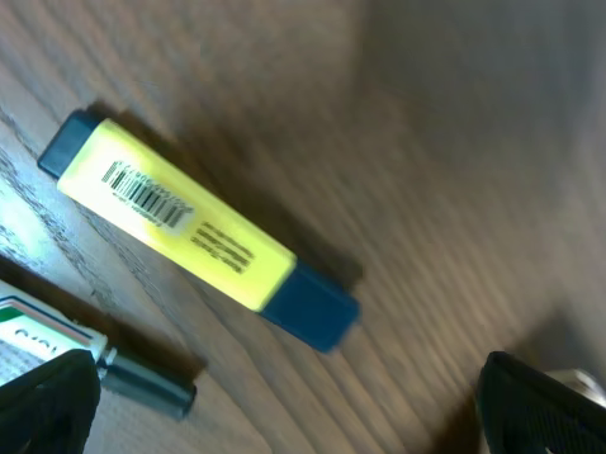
For my lab report, what is the width of the yellow highlighter at pixel <117, 176>? Reply in plain English. Answer: 2.5 cm, roughly.
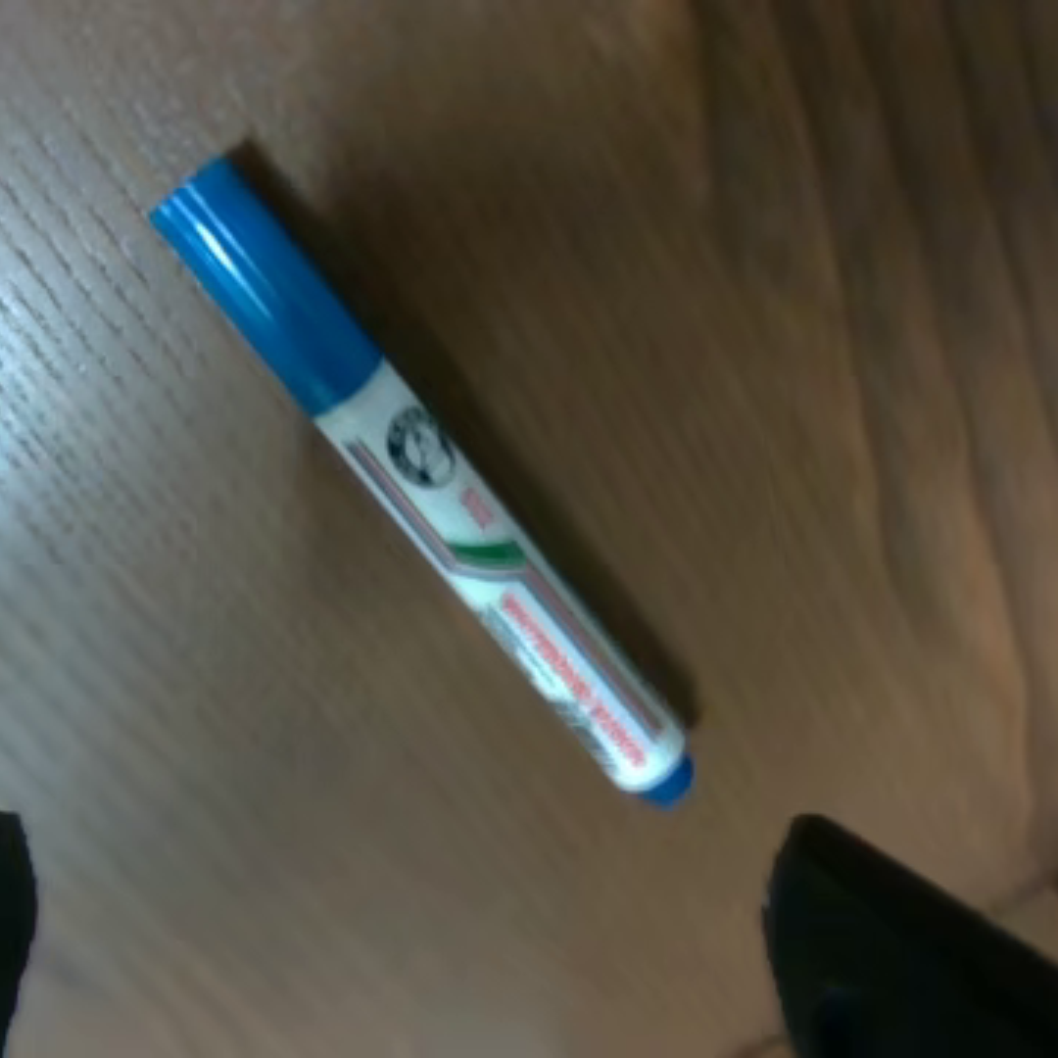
For my lab report, what is the width of the blue marker at pixel <218, 224>? Reply in plain English. Answer: 1.4 cm, roughly.
